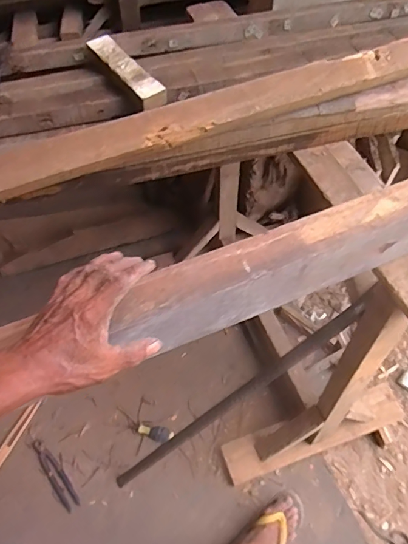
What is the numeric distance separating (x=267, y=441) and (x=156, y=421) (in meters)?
0.326

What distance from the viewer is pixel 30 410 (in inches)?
49.75

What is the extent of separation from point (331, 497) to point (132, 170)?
1.049 m

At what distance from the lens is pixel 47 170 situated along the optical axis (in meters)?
0.638

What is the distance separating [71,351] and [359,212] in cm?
38.7

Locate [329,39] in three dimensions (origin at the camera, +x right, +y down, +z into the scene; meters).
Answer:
(0.242, -0.449, 0.841)

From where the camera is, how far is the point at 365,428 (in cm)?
124.8

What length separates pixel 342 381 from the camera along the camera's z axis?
0.916 m

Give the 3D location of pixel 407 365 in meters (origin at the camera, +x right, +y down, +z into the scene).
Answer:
(0.665, 0.304, 1.421)

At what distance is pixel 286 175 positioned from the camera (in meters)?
1.474

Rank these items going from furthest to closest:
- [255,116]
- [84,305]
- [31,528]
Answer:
1. [31,528]
2. [255,116]
3. [84,305]

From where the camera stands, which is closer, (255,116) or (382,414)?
(255,116)

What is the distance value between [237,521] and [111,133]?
103.4 cm

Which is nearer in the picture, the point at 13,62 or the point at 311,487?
the point at 13,62

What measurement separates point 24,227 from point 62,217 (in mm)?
153

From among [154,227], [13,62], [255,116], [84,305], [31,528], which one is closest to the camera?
[84,305]

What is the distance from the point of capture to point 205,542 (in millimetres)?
1144

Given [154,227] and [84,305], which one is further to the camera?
[154,227]

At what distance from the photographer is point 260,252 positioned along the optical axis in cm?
53.4

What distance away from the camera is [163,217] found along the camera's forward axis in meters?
1.908

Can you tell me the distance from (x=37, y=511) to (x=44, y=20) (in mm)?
1373

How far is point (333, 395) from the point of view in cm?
98.1

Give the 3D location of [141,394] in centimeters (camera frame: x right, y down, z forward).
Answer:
(-19.0, 37.2, 131.7)
